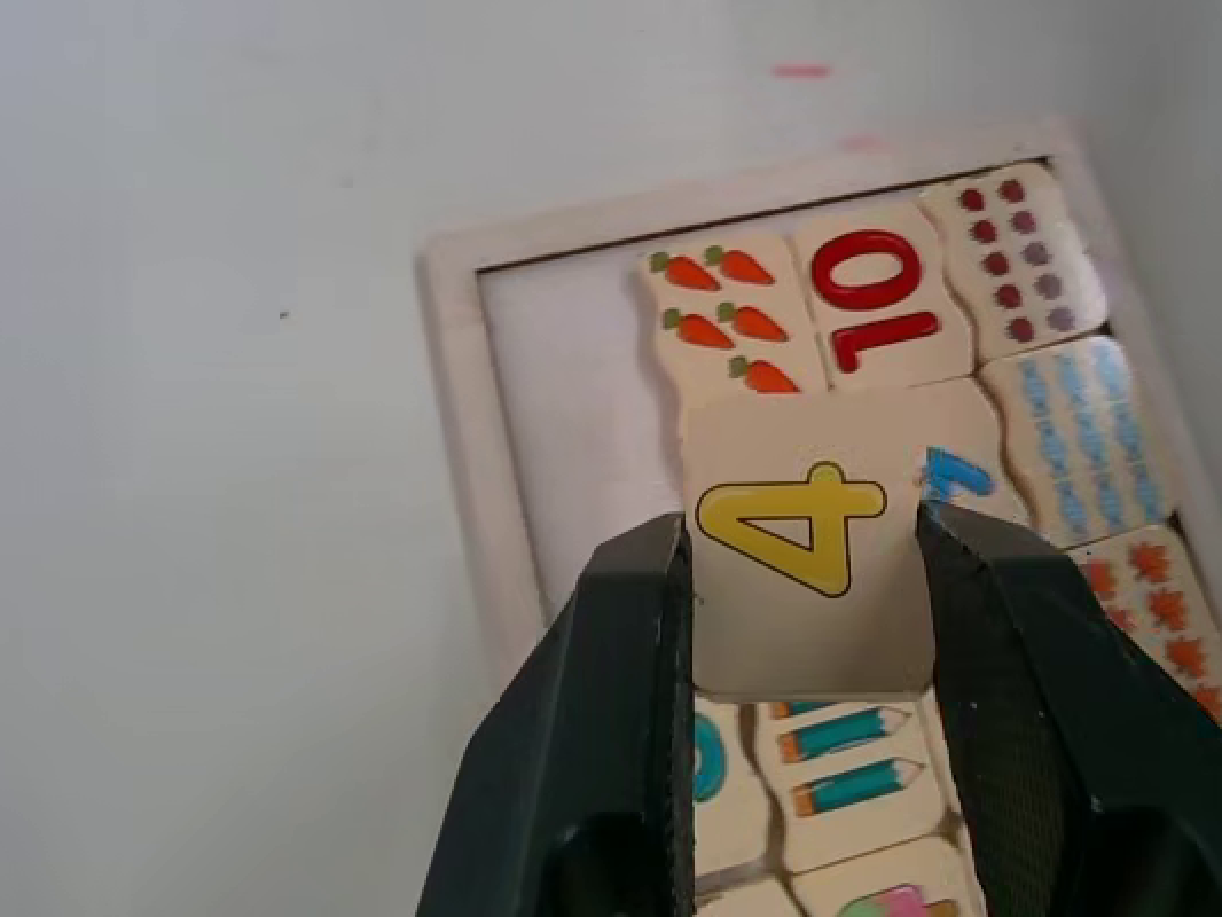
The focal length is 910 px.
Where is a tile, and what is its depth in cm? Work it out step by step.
Position in the image: (1019, 267)
Edges: (986, 172), (1047, 345)
Size in pixels = √((1047 − 986)² + (345 − 172)²) = 183 px
True size ≈ 3.6 cm
Distance from the camera = focal length × true size / size in pixels = 910 × 3.6 / 183 = 17.9 cm
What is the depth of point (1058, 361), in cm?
16.3
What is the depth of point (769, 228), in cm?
17.1
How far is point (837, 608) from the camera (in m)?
0.094
